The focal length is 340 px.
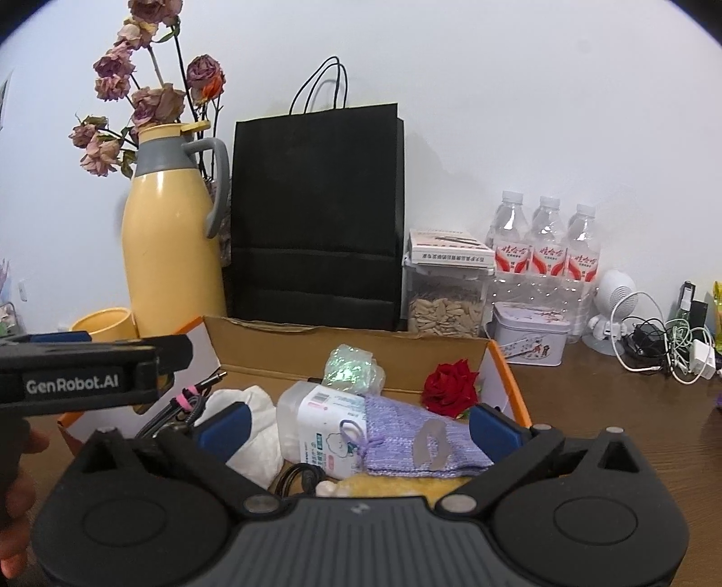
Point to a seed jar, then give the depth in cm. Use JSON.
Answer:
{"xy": [445, 294], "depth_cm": 42.1}

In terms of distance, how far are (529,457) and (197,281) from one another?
1.338 feet

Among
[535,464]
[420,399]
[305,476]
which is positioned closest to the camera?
[535,464]

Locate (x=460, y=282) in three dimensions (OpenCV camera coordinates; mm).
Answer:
(124, -53, 405)

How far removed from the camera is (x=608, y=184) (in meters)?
0.410

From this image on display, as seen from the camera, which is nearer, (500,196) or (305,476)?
(305,476)

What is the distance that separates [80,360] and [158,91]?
0.442m

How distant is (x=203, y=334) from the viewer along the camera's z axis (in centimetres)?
36.4

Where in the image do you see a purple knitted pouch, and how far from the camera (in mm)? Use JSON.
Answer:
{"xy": [406, 438], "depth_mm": 189}

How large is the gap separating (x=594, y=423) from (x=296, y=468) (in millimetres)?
309

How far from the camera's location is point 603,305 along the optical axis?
1.442ft

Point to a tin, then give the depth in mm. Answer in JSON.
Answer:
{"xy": [532, 333], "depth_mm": 402}

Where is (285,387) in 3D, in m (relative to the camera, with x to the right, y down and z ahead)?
(-0.084, 0.068, 0.360)

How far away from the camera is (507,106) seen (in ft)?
1.342

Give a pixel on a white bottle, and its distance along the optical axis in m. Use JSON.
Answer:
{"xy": [321, 420], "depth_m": 0.217}

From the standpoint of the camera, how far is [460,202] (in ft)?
1.610

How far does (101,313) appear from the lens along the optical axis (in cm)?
37.0

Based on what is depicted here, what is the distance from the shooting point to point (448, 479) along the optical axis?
0.550ft

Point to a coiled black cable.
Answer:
[298, 479]

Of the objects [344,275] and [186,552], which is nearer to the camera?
[186,552]

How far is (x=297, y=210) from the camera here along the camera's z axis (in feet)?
1.456

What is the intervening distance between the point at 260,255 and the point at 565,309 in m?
0.477
